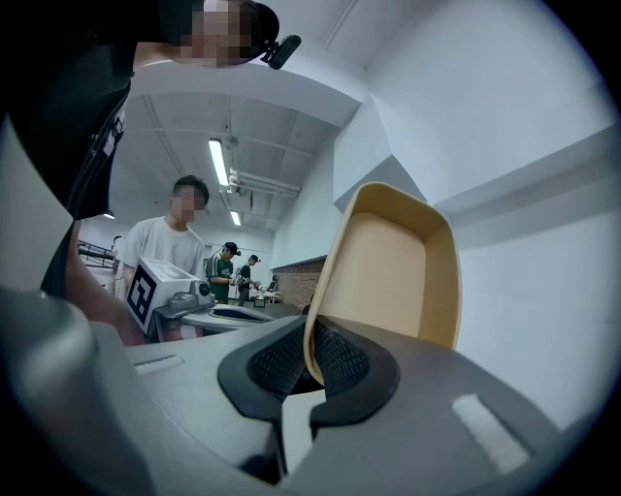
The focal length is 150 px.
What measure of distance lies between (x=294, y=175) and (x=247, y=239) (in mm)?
3315

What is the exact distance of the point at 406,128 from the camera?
0.509 metres

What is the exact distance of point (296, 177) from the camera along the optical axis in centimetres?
279.5

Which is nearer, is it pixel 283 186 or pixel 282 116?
pixel 282 116

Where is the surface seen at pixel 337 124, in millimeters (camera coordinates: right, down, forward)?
(157, -783, 777)

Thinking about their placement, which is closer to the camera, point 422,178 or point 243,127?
point 422,178

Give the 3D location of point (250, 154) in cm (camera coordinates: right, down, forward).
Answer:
(-118.1, -174.4, 240.5)

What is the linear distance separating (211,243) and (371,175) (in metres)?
5.809

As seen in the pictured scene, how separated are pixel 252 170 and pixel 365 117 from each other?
2.931 m

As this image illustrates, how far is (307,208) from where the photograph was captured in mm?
2083

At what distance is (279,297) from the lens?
3372 millimetres

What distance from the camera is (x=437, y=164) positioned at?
0.409 meters

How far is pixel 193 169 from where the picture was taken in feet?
8.828

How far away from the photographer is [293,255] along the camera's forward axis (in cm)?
238.4

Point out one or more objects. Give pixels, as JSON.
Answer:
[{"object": "container", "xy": [388, 271]}]

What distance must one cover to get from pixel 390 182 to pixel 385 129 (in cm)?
22.1

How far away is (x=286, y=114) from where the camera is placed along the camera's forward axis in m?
1.631

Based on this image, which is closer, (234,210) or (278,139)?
(278,139)
